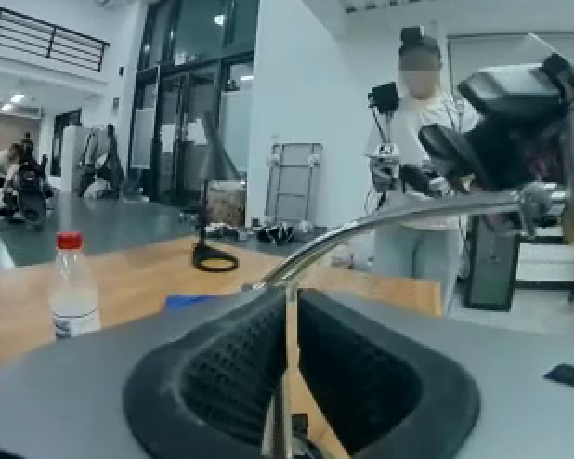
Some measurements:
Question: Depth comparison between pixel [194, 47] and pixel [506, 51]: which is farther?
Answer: Pixel [194, 47]

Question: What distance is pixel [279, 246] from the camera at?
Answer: 9.8 feet

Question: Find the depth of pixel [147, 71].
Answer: 14.7 feet

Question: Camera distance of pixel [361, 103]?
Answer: 8.9 feet

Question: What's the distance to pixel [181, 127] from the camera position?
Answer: 14.3 feet

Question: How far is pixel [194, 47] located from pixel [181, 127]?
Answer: 4.6 feet

